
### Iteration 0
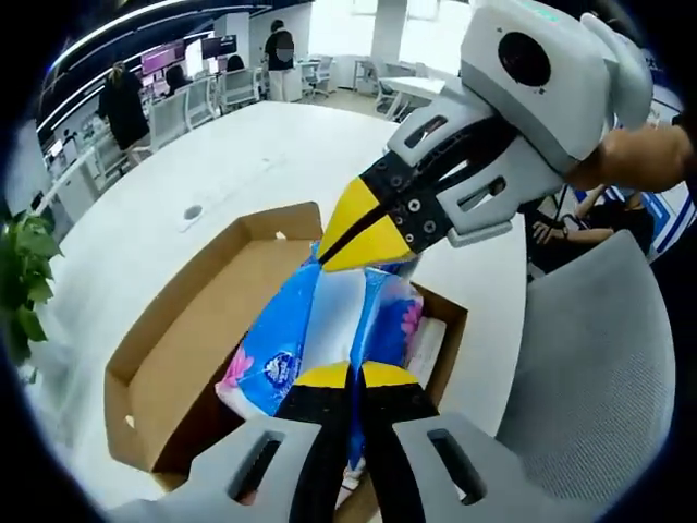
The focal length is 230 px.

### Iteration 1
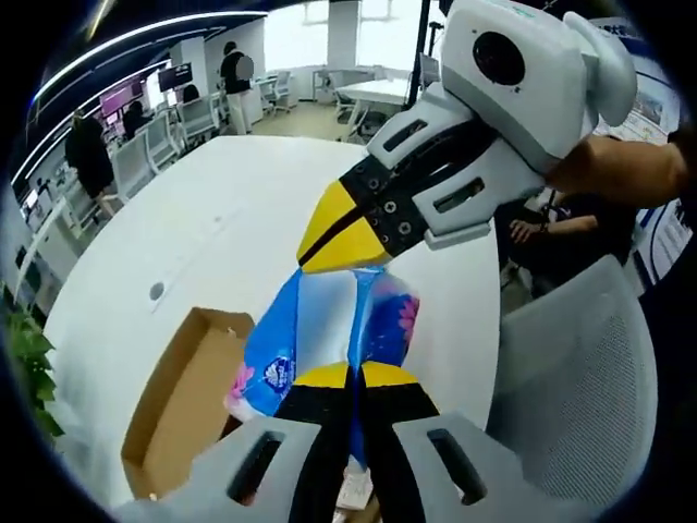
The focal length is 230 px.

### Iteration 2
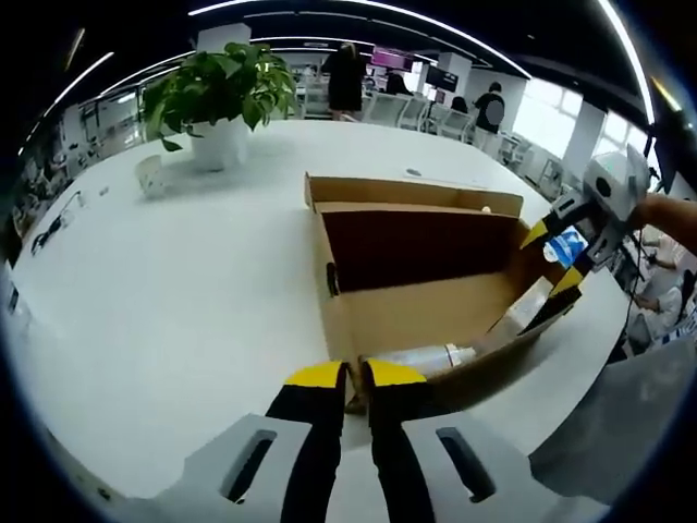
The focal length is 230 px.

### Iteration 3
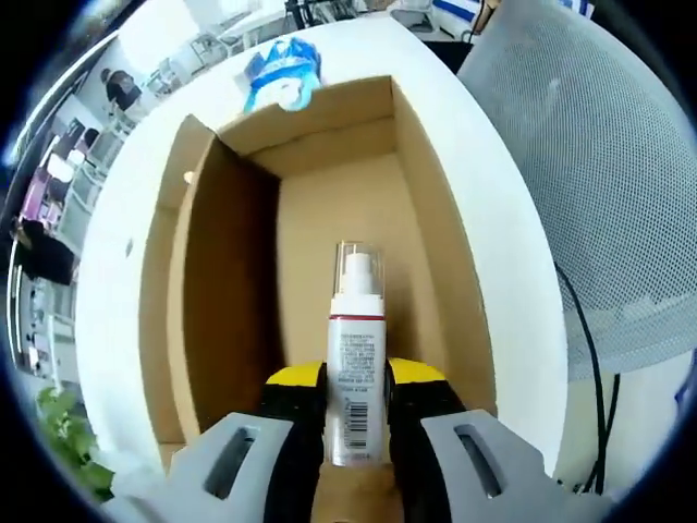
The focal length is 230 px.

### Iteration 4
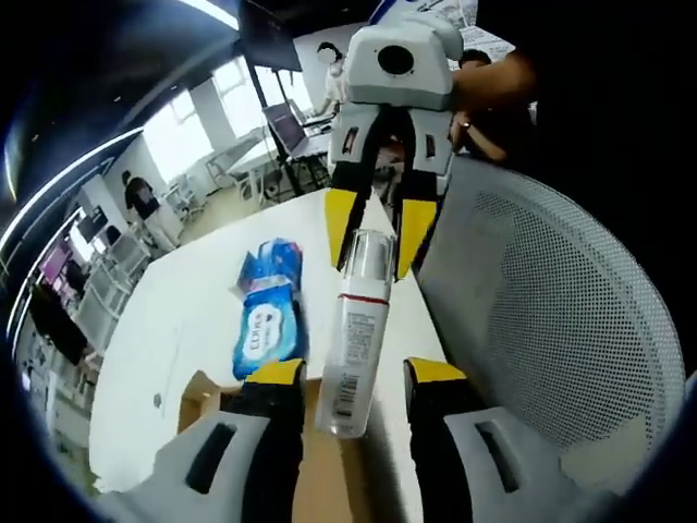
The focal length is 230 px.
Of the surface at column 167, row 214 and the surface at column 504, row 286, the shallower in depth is the surface at column 504, row 286.
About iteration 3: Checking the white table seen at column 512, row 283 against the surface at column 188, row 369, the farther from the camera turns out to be the white table seen at column 512, row 283.
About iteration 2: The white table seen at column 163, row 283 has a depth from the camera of 213 mm.
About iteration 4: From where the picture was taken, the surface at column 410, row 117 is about 141 mm away.
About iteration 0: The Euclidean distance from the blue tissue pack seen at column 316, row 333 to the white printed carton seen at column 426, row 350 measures 116 mm.
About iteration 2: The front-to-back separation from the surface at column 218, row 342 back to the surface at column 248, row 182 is 222 mm.
